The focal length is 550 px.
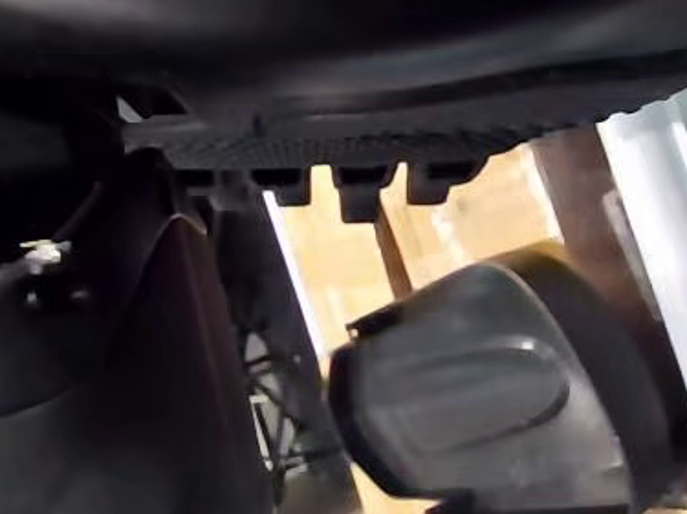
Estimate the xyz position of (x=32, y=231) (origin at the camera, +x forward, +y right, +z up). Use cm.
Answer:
(5.8, -3.4, 0.3)

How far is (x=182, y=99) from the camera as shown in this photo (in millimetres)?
61

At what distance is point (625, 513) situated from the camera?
0.957 ft

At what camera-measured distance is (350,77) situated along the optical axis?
59 mm

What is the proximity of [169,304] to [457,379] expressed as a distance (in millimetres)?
320

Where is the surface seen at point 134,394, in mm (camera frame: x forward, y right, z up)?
(57, -22, -15)

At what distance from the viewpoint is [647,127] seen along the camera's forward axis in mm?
242

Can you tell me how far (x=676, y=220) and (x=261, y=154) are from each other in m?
0.221

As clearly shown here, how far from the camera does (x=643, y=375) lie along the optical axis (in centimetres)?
27.4

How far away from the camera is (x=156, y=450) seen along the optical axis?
58 mm

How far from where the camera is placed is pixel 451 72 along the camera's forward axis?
0.061 metres

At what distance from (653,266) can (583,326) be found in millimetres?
39

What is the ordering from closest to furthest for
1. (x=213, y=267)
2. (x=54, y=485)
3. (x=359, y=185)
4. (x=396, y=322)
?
(x=54, y=485) < (x=213, y=267) < (x=359, y=185) < (x=396, y=322)

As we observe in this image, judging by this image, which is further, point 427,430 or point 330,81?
point 427,430

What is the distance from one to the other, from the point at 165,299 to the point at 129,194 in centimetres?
1.3

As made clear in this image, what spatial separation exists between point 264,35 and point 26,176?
0.030 meters

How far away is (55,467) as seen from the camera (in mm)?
50

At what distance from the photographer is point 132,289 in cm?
5.9

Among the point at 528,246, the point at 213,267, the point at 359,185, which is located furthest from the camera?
the point at 528,246

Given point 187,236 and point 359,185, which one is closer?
point 187,236

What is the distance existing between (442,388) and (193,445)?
1.088 ft

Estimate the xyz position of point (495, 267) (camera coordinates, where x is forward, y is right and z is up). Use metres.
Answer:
(0.295, 0.076, -0.006)

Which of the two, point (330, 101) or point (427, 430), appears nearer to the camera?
point (330, 101)
